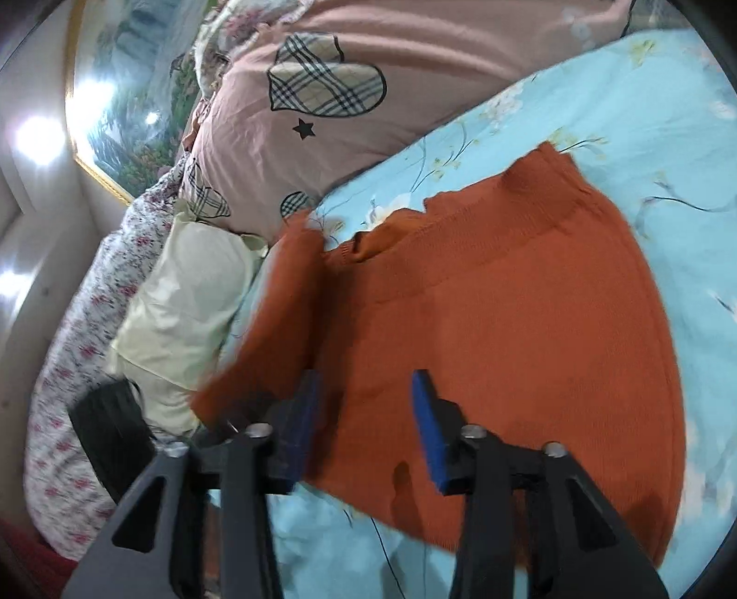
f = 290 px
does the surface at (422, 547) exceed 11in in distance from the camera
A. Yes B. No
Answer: B
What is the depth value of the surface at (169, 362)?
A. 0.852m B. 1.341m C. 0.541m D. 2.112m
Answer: C
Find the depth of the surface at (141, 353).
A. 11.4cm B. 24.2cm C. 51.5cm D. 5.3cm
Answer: C
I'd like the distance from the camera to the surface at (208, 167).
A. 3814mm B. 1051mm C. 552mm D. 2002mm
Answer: C
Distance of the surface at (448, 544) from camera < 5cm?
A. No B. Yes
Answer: A
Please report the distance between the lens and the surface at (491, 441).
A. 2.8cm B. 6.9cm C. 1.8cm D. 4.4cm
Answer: B
